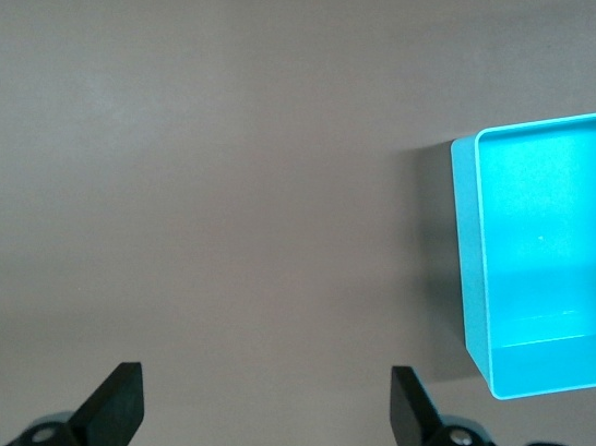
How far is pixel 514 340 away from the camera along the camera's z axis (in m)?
0.599

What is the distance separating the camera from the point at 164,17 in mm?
520

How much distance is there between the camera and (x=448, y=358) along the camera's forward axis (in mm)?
604

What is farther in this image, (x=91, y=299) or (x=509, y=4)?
(x=91, y=299)

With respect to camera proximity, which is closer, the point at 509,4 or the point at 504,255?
the point at 509,4

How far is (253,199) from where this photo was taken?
561 mm

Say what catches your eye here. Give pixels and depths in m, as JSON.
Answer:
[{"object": "bin", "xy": [472, 285], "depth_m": 0.534}]

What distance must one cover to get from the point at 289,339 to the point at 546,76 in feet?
1.598

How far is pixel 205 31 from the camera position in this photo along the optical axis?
523 millimetres

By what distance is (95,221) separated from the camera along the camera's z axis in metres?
0.566

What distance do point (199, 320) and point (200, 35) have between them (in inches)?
14.86

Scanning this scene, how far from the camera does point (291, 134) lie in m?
0.546

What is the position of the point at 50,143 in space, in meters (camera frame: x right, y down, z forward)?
(-0.323, -0.104, 0.547)

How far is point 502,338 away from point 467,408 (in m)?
0.118

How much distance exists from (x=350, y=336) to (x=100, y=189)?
15.58 inches

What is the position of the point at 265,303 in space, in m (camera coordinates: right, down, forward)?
(-0.045, 0.112, 0.588)

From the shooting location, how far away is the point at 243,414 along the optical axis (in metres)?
0.619

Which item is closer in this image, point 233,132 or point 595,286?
point 233,132
